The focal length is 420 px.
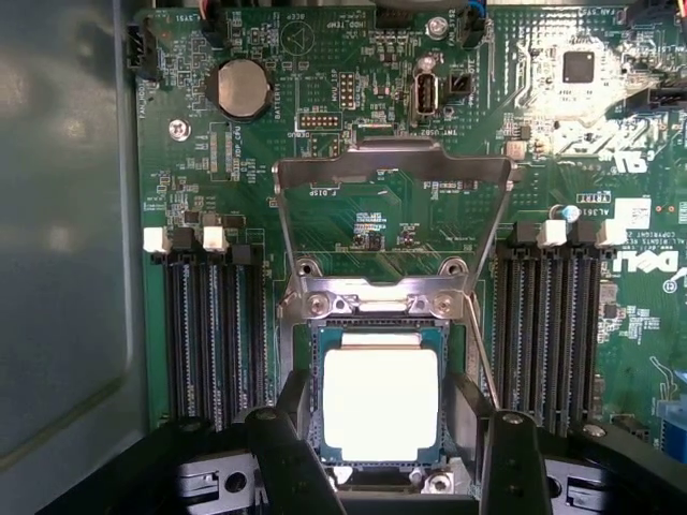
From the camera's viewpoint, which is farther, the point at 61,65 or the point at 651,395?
the point at 651,395

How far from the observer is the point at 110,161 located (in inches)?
5.70

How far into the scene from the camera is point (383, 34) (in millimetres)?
152

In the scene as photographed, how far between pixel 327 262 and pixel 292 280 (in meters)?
0.015

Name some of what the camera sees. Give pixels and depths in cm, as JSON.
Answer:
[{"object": "small square pale-faced cpu", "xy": [381, 402], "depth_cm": 15.5}, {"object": "cpu cover", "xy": [392, 163], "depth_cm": 10.6}]

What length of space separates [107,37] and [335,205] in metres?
0.096

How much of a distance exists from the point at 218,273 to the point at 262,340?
3.0 cm

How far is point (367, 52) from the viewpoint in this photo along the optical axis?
0.152 m

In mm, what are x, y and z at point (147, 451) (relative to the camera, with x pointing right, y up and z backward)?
(-41, -40, -88)

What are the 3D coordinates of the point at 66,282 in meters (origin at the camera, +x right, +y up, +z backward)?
(-0.081, -0.006, -0.122)

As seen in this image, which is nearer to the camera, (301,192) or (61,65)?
(61,65)

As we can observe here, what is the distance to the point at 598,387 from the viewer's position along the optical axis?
6.34 inches

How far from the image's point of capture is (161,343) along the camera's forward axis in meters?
0.160

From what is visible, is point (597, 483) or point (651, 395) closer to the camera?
point (597, 483)

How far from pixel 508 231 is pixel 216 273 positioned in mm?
109

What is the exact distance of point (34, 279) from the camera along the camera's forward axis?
0.360 feet

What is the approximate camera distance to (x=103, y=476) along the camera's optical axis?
0.079 meters

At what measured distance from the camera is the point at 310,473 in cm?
7.8
